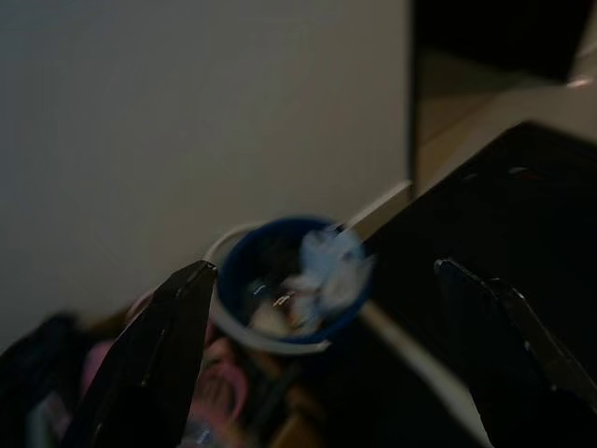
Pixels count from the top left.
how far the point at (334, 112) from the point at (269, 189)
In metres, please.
0.22 metres.
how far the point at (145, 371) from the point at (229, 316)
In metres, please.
0.66 metres.
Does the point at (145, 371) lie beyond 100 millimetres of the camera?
Nope.
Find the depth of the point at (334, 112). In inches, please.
34 inches.
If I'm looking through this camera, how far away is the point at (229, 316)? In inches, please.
28 inches.
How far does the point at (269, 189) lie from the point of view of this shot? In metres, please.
0.86 metres.
